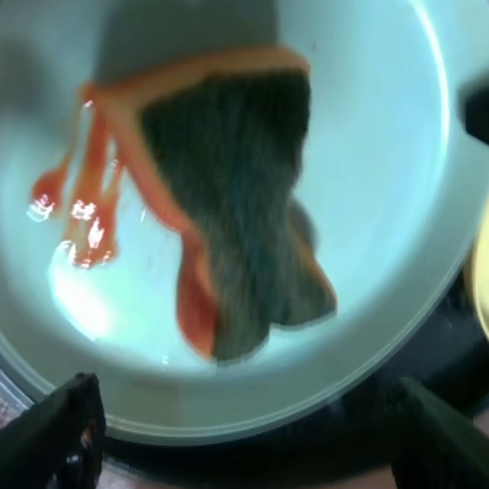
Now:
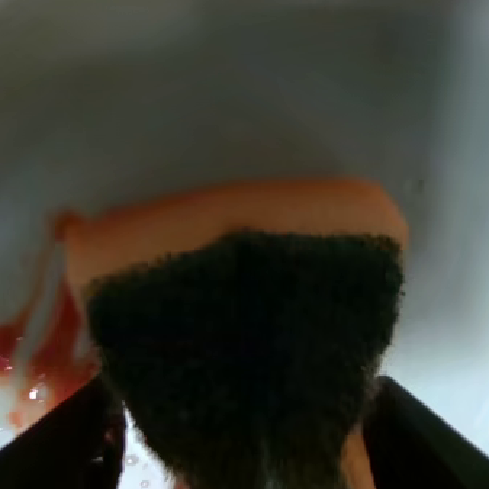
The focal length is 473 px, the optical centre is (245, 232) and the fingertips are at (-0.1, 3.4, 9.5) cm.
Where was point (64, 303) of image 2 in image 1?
[92, 150]
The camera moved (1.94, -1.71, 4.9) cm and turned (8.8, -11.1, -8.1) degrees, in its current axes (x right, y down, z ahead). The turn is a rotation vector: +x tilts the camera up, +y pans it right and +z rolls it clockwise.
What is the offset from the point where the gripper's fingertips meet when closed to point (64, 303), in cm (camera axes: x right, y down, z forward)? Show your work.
Same point in image 1: (92, 150)
Lens distortion: small
Without the rotation = (92, 150) rotated by (-8.8, 11.1, 8.1) degrees = (197, 212)
Shift in x = 197 - 64 = 133 px
Pixels from centre = 197 - 245 = -48 px
Depth = (focal length * move right - pixels from centre * move ahead) / shift = (473 * 1.94 - (-48) * 4.9) / 133 = (917.62 - (-235.2)) / 133 = 1152.82 / 133 = 8.7 cm
Right of the camera = (x - centre x) * depth / focal length = (64 - 245) * 8.7 / 473 = -3.3 cm
Down from the camera = (y - centre y) * depth / focal length = (303 - 232) * 8.7 / 473 = 1.3 cm
From the fingertips = (right, down, depth) - fingertips = (-3.3, 1.3, 8.7) - (-0.1, 3.4, 9.5) = (-3.2, -2.1, -0.8) cm
Between the fingers? no
